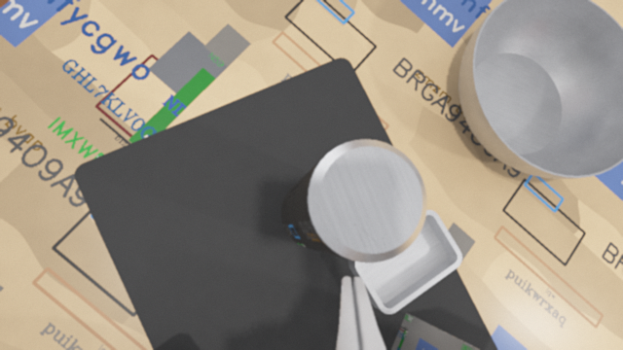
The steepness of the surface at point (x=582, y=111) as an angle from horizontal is 49 deg.
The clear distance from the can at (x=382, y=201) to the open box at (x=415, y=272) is 1.5 cm.
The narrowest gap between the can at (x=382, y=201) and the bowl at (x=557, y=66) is 10.2 cm.
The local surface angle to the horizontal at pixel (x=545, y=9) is 74 deg.
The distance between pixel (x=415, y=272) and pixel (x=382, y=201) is 15.6 cm.
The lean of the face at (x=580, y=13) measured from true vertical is 8 deg.
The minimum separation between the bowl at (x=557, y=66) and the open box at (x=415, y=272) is 6.2 cm.
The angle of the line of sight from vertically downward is 13 deg.
